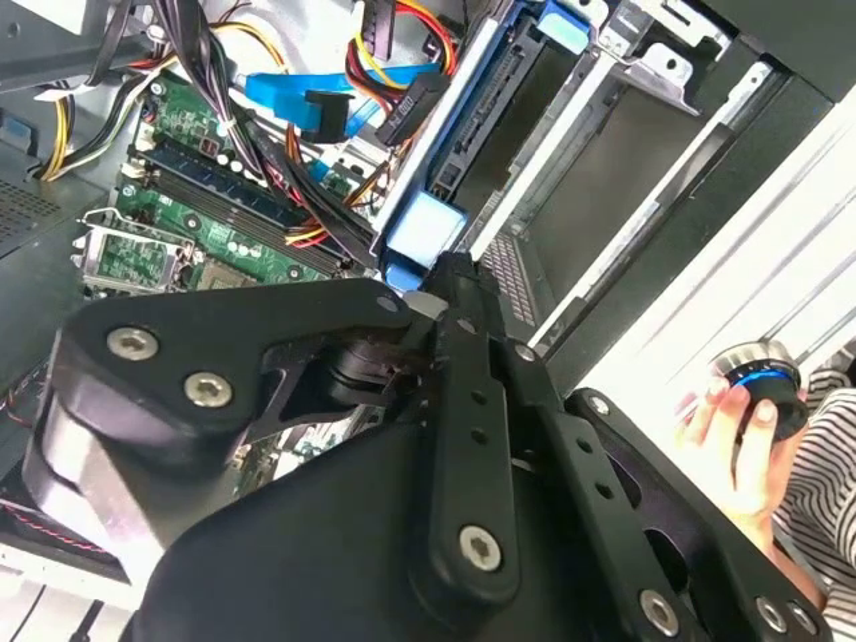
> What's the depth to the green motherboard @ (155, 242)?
The estimated depth of the green motherboard @ (155, 242) from the camera is 0.35 m.
